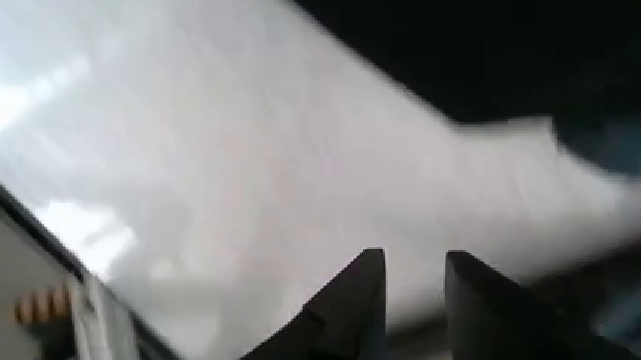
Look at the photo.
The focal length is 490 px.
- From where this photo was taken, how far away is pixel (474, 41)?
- The camera sees pixel (474, 41) at a depth of 18.7 cm.
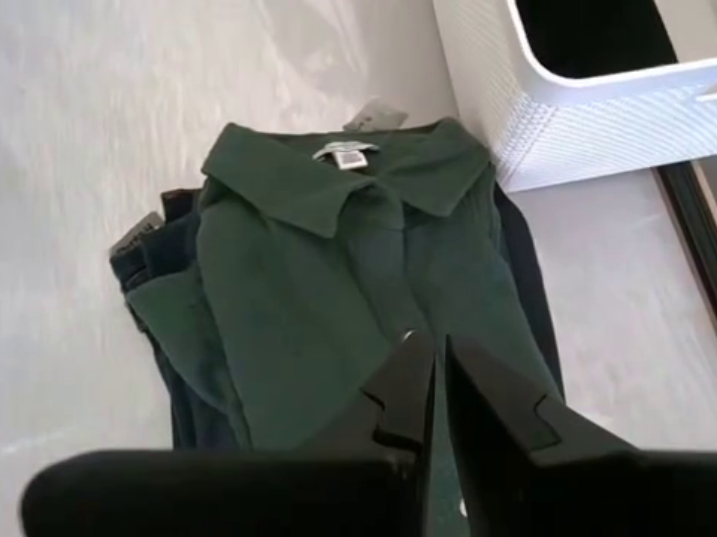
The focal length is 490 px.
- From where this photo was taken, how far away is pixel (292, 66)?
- The camera sees pixel (292, 66) at a depth of 43.6 cm.
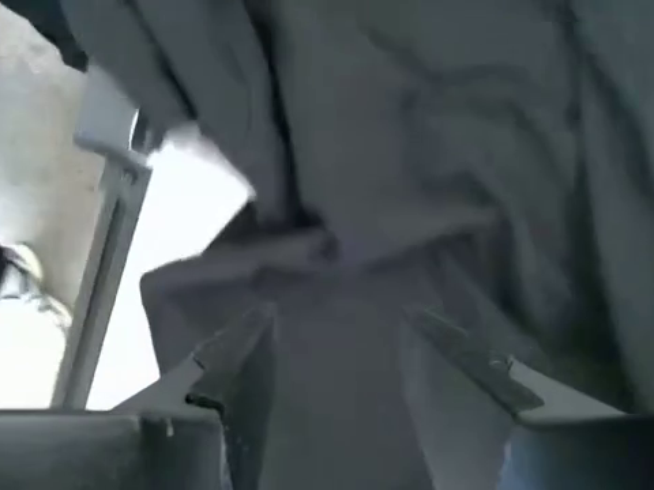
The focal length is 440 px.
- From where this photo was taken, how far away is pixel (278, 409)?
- The camera sees pixel (278, 409) at a depth of 24.8 cm.
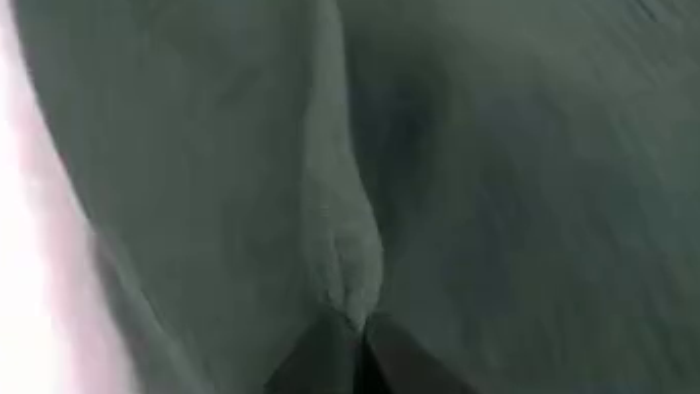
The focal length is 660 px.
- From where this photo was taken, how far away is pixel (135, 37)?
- The camera sees pixel (135, 37) at a depth of 23.6 cm.
